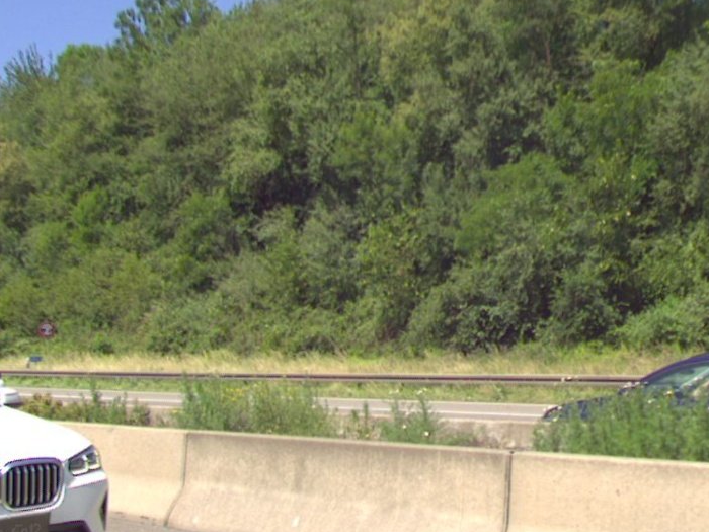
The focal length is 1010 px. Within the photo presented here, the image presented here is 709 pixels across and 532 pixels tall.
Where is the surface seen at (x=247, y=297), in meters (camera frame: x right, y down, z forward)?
(-5.46, 1.63, 52.48)

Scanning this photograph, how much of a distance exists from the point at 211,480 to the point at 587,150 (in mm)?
34112

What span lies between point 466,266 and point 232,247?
21.3 m

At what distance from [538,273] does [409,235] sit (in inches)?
374

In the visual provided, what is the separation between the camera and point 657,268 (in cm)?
3852

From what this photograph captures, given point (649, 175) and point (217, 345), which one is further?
point (217, 345)

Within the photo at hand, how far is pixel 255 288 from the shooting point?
55.6 meters

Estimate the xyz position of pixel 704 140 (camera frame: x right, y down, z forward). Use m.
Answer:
(11.92, -4.15, 34.23)

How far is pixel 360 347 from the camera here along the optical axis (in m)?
46.0

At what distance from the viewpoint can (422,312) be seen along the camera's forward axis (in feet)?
135

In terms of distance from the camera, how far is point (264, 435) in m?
9.26

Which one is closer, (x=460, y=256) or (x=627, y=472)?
(x=627, y=472)

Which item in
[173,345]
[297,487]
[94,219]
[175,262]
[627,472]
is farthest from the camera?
[94,219]

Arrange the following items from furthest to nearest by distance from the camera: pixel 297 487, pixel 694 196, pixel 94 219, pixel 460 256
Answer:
pixel 94 219, pixel 460 256, pixel 694 196, pixel 297 487

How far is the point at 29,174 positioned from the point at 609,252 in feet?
184

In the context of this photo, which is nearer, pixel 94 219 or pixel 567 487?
pixel 567 487

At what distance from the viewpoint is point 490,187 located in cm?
4218

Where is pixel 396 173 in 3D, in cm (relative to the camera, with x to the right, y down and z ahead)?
(196, -410, 4707)

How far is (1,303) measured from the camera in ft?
229

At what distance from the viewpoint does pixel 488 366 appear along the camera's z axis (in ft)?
115

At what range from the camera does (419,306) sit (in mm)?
45180

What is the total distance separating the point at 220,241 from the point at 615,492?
54020 mm

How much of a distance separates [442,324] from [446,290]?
8.32 ft
